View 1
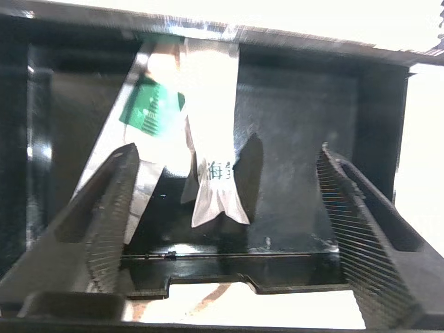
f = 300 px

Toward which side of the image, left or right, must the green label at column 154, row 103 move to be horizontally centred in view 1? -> Right.
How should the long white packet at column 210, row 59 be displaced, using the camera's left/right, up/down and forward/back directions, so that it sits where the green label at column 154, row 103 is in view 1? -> Left by 30 mm, down by 22 mm, forward by 7 mm.
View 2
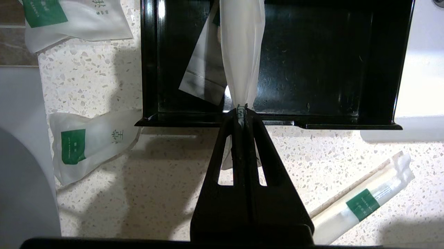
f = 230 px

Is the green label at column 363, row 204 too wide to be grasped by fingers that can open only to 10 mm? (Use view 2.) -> Yep.
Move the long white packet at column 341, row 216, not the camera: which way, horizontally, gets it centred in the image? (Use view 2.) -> Left.
